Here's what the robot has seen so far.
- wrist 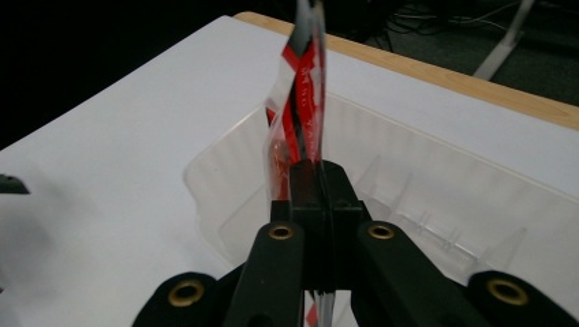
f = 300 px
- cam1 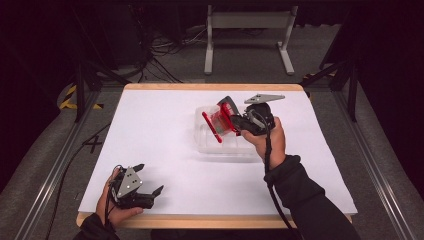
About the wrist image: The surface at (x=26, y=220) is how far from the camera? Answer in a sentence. The camera is 310 millimetres from the surface at (x=26, y=220).
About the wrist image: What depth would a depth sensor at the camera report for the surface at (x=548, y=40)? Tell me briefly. Estimated at 1441 millimetres.
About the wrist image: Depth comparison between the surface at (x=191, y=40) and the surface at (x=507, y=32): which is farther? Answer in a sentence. The surface at (x=507, y=32) is more distant.
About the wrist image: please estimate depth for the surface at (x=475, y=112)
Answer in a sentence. It's 326 millimetres away.
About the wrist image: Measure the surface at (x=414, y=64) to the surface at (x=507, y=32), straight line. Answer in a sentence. That's roughly 1563 millimetres.
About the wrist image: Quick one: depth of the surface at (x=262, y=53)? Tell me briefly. Estimated at 443 millimetres.
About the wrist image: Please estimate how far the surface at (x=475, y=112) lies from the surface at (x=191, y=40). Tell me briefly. Somewhere around 432 millimetres.
